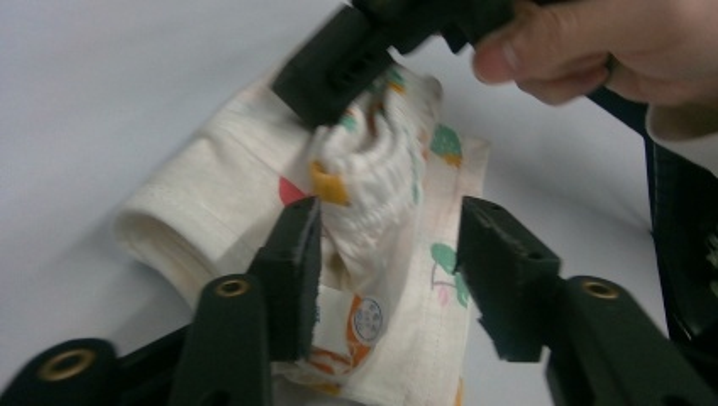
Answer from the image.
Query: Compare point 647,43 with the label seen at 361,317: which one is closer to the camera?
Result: the label seen at 361,317
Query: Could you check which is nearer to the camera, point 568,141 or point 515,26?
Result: point 515,26
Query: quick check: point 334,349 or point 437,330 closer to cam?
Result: point 334,349
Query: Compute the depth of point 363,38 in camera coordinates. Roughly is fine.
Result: ~12 cm
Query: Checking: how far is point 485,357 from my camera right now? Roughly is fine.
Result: ~15 cm
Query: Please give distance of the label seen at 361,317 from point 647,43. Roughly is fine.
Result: ~13 cm
